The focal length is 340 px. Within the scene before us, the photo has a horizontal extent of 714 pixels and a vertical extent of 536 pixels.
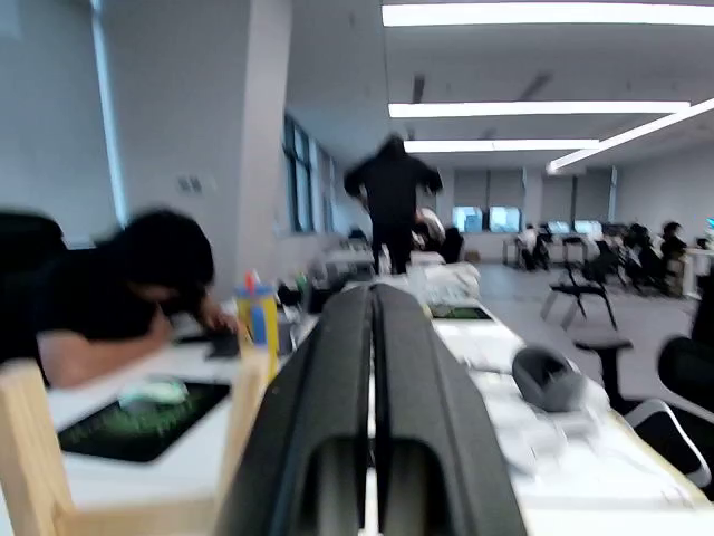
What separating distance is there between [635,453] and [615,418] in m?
0.106

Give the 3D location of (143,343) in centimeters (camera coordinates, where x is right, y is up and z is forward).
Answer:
(-59.2, -16.3, 91.3)

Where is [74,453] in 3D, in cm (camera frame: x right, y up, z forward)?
(-43.9, -26.0, 51.2)

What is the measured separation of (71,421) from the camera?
600 millimetres

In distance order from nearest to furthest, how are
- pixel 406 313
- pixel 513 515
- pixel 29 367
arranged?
pixel 513 515 < pixel 406 313 < pixel 29 367

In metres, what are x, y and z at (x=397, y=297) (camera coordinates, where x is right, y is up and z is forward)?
(0.009, -0.004, 0.085)

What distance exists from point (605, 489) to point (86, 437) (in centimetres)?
77.4

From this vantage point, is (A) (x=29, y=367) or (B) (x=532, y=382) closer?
(A) (x=29, y=367)

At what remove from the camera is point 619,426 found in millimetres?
578

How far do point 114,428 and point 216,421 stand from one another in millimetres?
167

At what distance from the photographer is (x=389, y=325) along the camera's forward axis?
0.074 meters

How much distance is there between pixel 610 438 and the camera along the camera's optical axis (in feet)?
1.781

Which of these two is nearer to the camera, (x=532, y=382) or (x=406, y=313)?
(x=406, y=313)

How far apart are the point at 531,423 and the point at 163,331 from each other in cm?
98.9

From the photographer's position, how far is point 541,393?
62.7 cm

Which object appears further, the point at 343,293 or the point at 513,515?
the point at 343,293

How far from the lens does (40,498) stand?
22.9cm

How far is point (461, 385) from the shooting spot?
0.064 metres

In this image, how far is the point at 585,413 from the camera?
536 mm

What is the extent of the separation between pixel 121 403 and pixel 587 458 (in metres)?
0.820

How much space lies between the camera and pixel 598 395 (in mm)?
542

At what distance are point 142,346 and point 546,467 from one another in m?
0.955

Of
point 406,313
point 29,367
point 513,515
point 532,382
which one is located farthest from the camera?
point 532,382
